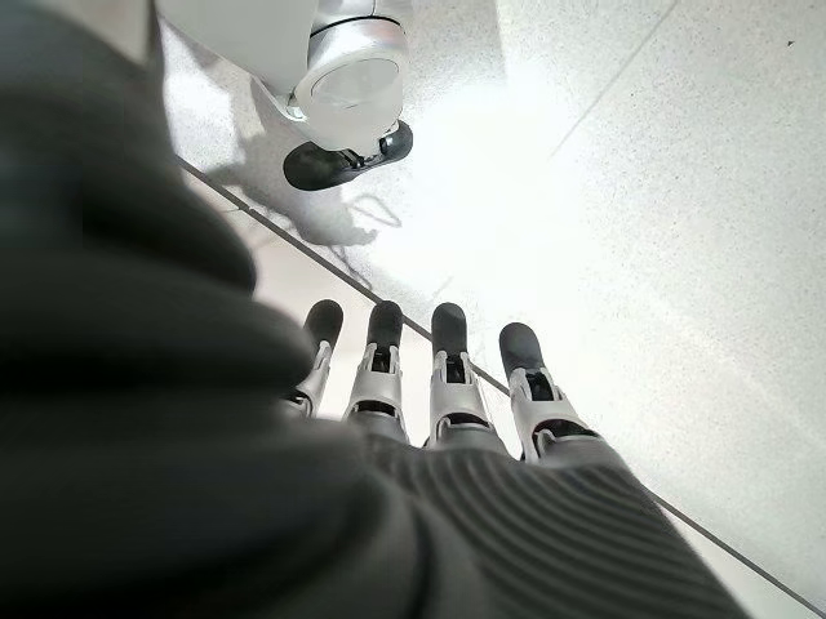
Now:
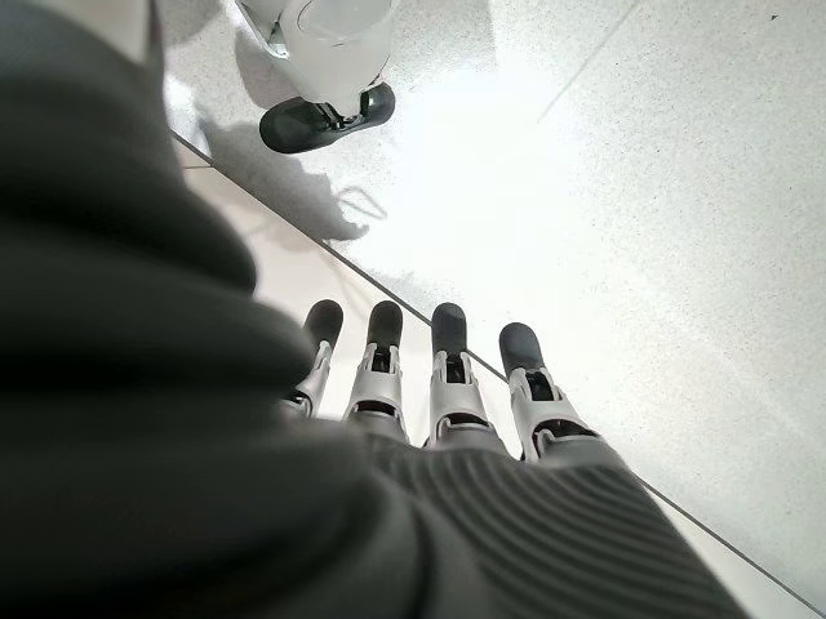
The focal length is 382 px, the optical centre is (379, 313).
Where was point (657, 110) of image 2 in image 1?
[674, 137]
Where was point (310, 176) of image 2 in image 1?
[329, 207]
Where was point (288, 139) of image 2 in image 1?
[310, 177]
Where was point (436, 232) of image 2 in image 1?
[455, 261]
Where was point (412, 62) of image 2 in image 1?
[428, 100]
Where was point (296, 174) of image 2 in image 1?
[316, 207]
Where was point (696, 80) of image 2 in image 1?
[713, 107]
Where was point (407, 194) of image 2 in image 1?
[425, 225]
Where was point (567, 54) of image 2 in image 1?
[581, 87]
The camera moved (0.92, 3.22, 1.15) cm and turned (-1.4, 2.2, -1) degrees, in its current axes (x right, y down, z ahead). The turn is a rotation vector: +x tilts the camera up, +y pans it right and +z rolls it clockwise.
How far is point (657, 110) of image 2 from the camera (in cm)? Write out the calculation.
In image 1: (674, 137)
Lens distortion: small
Without the rotation = (674, 137) rotated by (1.4, -2.2, 1) degrees = (657, 136)
Shift in y = 136 - 110 = 26 px
Pixels from centre = 136 - 313 = -177 px
Depth = (focal length × move down - pixels from centre × move ahead) / shift = (382 × 3.22 - (-177) × 1.15) / 26 = (1230.04 - (-203.55)) / 26 = 1433.59 / 26 = 55.1 cm
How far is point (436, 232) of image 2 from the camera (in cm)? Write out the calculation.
In image 1: (455, 261)
Lens distortion: small
Without the rotation = (455, 261) rotated by (1.4, -2.2, 1) degrees = (441, 253)
Shift in y = 253 - 232 = 21 px
Pixels from centre = 253 - 313 = -60 px
Depth = (focal length × move down - pixels from centre × move ahead) / shift = (382 × 3.22 - (-60) × 1.15) / 21 = (1230.04 - (-69)) / 21 = 1299.04 / 21 = 61.9 cm
